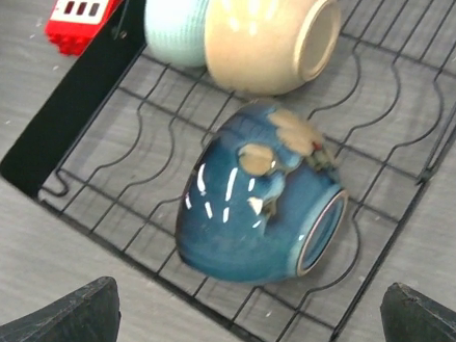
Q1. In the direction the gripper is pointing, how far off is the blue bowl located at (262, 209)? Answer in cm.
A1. 8.4

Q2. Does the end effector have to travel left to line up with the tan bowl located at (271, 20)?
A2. No.

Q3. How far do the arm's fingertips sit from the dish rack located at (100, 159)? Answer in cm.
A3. 31.6

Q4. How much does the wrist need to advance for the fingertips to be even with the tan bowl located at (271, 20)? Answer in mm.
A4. 216

